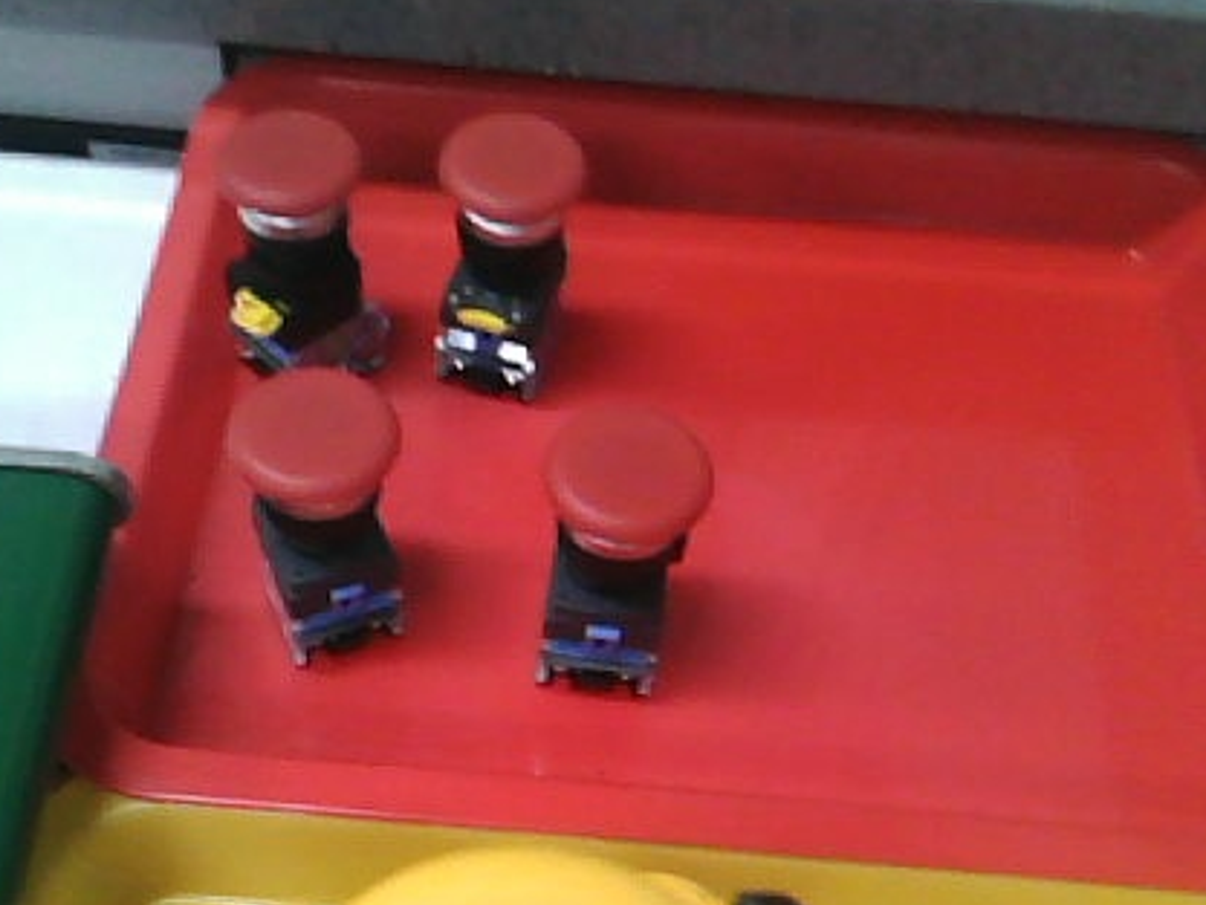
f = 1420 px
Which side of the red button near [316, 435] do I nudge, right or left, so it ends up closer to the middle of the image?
left
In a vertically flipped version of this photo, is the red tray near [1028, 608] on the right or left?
right
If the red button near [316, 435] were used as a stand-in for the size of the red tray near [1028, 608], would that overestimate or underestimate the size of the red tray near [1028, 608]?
underestimate
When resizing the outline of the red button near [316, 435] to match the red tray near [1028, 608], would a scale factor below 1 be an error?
yes
